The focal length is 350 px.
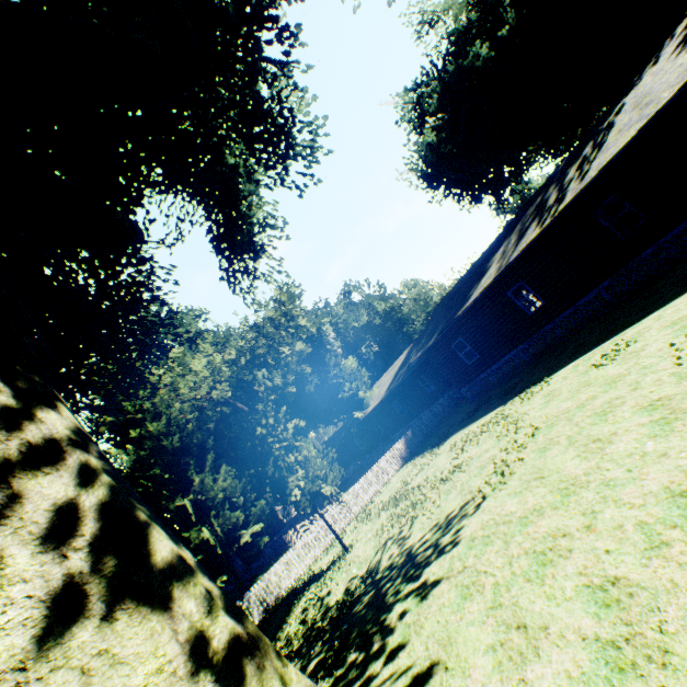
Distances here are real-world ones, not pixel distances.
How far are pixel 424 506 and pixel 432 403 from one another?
19802 millimetres

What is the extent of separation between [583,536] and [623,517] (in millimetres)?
592

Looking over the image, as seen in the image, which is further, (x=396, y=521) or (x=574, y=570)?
(x=396, y=521)

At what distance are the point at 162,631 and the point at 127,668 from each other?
0.30m

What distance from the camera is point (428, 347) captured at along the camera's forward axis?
71.7 feet

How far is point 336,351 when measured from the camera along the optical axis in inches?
1629

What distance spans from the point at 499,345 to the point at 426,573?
1491cm

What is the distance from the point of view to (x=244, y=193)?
61.4 ft

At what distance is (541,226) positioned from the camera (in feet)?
49.3

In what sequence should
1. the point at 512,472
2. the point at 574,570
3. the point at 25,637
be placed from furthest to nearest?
the point at 512,472 > the point at 574,570 > the point at 25,637

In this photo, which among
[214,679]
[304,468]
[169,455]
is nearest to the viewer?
[214,679]

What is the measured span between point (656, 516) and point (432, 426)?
21.2m

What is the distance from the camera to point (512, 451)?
9778 mm

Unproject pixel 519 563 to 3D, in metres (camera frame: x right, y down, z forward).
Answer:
(2.72, 3.41, 5.42)

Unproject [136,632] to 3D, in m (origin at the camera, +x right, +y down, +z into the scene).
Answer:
(-1.61, 2.24, 2.72)

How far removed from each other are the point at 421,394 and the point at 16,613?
30.4 m

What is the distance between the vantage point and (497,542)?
6386 mm

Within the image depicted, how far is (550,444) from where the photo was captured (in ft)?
27.1

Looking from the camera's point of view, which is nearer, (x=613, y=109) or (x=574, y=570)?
(x=574, y=570)

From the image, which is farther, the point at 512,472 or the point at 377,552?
the point at 377,552

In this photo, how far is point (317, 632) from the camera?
9.97m

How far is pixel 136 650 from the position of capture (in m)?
2.64

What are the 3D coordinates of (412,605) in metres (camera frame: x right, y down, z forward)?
(1.35, 5.15, 6.89)
